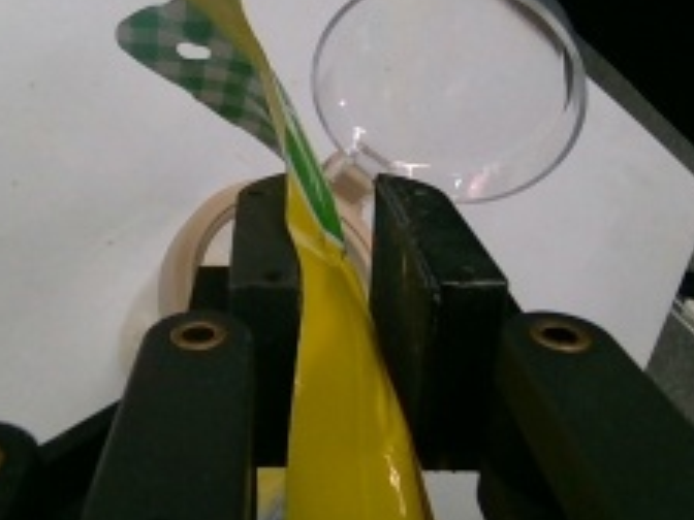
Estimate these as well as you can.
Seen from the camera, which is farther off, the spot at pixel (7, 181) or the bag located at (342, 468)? It would be the spot at pixel (7, 181).
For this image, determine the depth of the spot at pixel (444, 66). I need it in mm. It's 202 mm away.
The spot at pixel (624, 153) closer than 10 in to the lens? Nope.
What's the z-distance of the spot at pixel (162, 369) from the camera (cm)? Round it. I'd estimate 7 cm.
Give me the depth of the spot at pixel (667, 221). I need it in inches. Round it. Close to 18 in.
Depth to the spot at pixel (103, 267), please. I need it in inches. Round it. Roughly 11 in.
